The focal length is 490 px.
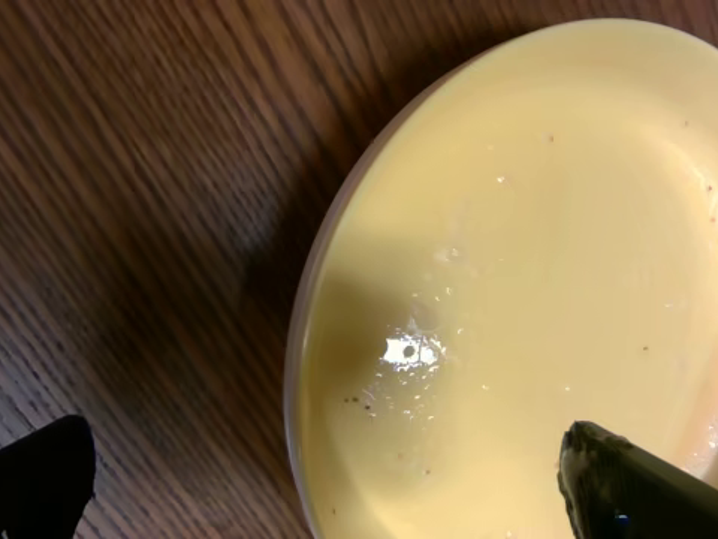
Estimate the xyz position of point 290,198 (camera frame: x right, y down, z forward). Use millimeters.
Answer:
(-19, -19, 132)

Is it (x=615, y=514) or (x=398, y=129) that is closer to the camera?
(x=615, y=514)

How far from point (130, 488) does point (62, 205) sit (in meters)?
0.075

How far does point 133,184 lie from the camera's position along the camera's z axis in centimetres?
11.6

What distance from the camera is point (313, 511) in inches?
4.56

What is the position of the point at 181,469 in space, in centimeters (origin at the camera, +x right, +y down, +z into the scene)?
(-4.8, 5.4, 12.9)

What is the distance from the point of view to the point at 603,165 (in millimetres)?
162

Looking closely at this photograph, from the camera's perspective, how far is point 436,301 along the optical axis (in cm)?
14.8

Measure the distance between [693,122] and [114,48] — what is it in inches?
6.67

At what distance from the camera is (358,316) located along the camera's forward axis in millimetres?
136

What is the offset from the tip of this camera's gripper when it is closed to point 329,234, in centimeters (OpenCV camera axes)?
(0.0, -4.2, 1.3)

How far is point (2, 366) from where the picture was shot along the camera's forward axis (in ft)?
0.360

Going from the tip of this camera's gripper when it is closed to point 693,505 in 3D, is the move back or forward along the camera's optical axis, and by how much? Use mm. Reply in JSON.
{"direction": "back", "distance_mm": 29}

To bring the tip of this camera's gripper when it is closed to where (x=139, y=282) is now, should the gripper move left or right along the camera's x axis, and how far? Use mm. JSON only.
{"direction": "left", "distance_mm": 48}

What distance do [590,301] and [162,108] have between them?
0.485 ft

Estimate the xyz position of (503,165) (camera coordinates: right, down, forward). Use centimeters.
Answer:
(4.3, -3.1, 14.8)

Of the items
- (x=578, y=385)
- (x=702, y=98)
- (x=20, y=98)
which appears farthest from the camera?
(x=578, y=385)

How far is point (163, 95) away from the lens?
117 millimetres

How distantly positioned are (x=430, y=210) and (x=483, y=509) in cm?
10.2

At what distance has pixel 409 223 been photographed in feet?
0.460

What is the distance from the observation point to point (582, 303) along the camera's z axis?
0.559 feet

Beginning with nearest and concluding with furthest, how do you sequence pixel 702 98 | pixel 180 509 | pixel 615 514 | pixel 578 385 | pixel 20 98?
1. pixel 615 514
2. pixel 20 98
3. pixel 180 509
4. pixel 702 98
5. pixel 578 385

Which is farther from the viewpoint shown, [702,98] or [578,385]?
[578,385]

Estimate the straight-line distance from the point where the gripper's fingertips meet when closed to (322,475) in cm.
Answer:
3.9

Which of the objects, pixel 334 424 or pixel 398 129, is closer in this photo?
pixel 398 129

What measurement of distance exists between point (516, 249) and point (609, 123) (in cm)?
4.8
